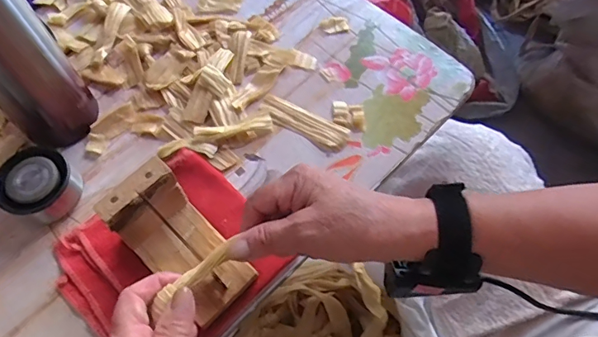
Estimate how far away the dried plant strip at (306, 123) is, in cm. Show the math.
Edge pixels: (260, 105), (346, 144)
Actual span: about 9.5 cm
Span in the image = sqrt((346 - 260)^2 + (144 - 105)^2) = 94 px
Focal length: about 460 px
Distance = focal length * actual span / span in the image = 460 * 9.5 / 94 = 46.5 cm
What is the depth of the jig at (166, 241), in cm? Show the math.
Edge pixels: (123, 180), (234, 301)
Actual span: about 12.9 cm
Span in the image = sqrt((234 - 123)^2 + (301 - 180)^2) = 164 px
Distance = focal length * actual span / span in the image = 460 * 12.9 / 164 = 36.2 cm
